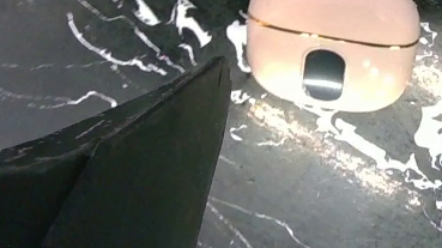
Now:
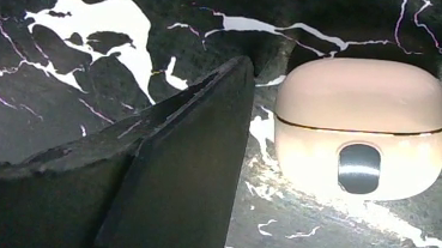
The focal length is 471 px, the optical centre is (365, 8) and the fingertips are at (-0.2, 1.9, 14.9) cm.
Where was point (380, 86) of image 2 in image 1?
out of view
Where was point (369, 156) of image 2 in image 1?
[334, 63]
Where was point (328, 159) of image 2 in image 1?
[294, 62]
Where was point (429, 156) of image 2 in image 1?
[395, 70]
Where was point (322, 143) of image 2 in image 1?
[290, 45]
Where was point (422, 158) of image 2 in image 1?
[387, 72]
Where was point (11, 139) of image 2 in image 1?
[3, 20]
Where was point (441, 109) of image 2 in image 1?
[411, 26]
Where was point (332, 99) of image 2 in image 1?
[305, 4]
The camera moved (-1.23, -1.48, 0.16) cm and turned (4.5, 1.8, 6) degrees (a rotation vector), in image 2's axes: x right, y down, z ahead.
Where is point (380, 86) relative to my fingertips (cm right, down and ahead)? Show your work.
Match in image 1: out of view, so can't triangulate
Depth by eye ≈ 13.6 cm
Right of the camera = (x - centre x) * depth / focal length = (380 - 365) * 13.6 / 471 = 0.4 cm
Down from the camera = (y - centre y) * depth / focal length = (86 - 8) * 13.6 / 471 = 2.3 cm
From the fingertips = (right, down, depth) - fingertips = (0.4, 2.3, 13.6) - (-0.2, 1.9, 14.9) = (0.6, 0.4, -1.3) cm
Between the fingers? yes
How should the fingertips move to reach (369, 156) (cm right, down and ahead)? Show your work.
Match in image 1: (334, 63)
Lens distortion: small
Corrected for the turn = (334, 63) rotated by (-4.5, -1.8, -6) degrees = (327, 105)
Shift in y = 105 - 156 = -51 px
Pixels from centre = 105 - 8 = 97 px
Depth = (focal length * move down - pixels from centre * move ahead) / shift = (471 * (-1.48) - 97 * 0.16) / (-51) = (-697.08 - 15.52) / (-51) = -712.6 / (-51) = 14.0 cm
Right of the camera = (x - centre x) * depth / focal length = (369 - 365) * 14.0 / 471 = 0.1 cm
Down from the camera = (y - centre y) * depth / focal length = (156 - 8) * 14.0 / 471 = 4.4 cm
From the fingertips = (right, down, depth) - fingertips = (0.1, 4.4, 14.0) - (-0.2, 1.9, 14.9) = (0.3, 2.5, -0.9) cm
Between the fingers? yes
